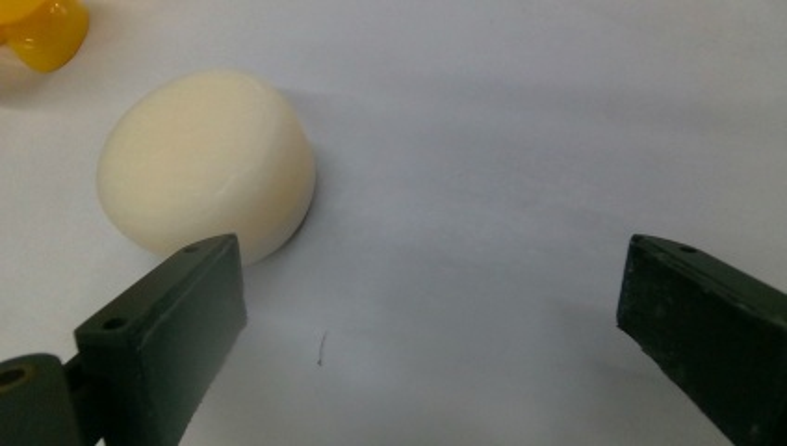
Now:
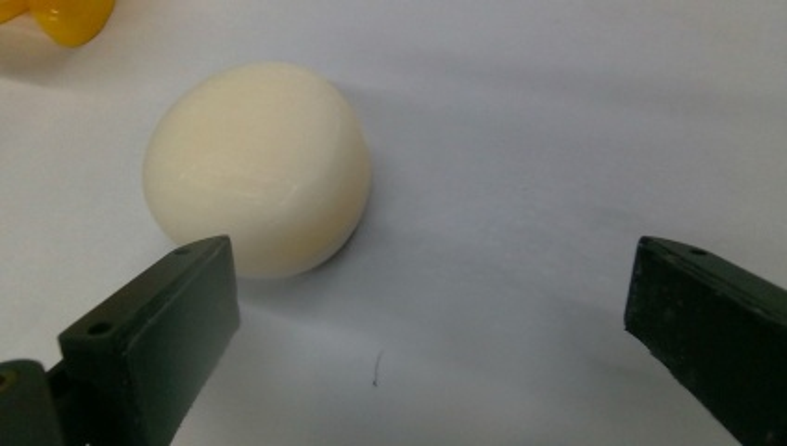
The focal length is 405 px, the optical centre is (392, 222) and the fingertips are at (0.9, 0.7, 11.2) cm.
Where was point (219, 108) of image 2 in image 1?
[167, 112]
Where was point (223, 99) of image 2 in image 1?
[171, 104]
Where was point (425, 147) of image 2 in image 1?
[372, 144]
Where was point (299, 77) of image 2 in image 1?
[240, 80]
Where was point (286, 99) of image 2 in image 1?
[228, 100]
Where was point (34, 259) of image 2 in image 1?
[5, 268]
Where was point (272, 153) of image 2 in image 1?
[212, 149]
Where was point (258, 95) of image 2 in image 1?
[203, 98]
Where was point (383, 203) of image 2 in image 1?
[331, 197]
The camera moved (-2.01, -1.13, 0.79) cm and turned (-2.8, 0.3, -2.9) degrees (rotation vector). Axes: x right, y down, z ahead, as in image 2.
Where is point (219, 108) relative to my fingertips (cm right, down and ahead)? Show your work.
In image 1: (167, 112)
Lens distortion: small
Corrected for the turn = (167, 112) rotated by (2.8, -0.3, 2.9) degrees = (167, 79)
Parallax in x = 167 - 219 = -52 px
Pixels from centre = 167 - 392 = -225 px
Depth = (focal length · move right - pixels from centre · move ahead) / parallax = (405 · (-2.01) - (-225) · 0.79) / (-52) = (-814.05 - (-177.75)) / (-52) = -636.3 / (-52) = 12.2 cm
Right of the camera = (x - centre x) · depth / focal length = (219 - 392) · 12.2 / 405 = -5.2 cm
Down from the camera = (y - centre y) · depth / focal length = (108 - 222) · 12.2 / 405 = -3.4 cm
Offset = (right, down, depth) - fingertips = (-5.2, -3.4, 12.2) - (0.9, 0.7, 11.2) = (-6.1, -4.1, 1.0) cm
Between the fingers? no
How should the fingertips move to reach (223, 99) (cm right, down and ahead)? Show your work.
In image 1: (171, 104)
Lens distortion: small
Corrected for the turn = (171, 104) rotated by (2.8, -0.3, 2.9) degrees = (171, 70)
Parallax in x = 171 - 223 = -52 px
Pixels from centre = 171 - 392 = -221 px
Depth = (focal length · move right - pixels from centre · move ahead) / parallax = (405 · (-2.01) - (-221) · 0.79) / (-52) = (-814.05 - (-174.59)) / (-52) = -639.46 / (-52) = 12.3 cm
Right of the camera = (x - centre x) · depth / focal length = (223 - 392) · 12.3 / 405 = -5.1 cm
Down from the camera = (y - centre y) · depth / focal length = (99 - 222) · 12.3 / 405 = -3.7 cm
Offset = (right, down, depth) - fingertips = (-5.1, -3.7, 12.3) - (0.9, 0.7, 11.2) = (-6.0, -4.4, 1.1) cm
Between the fingers? no
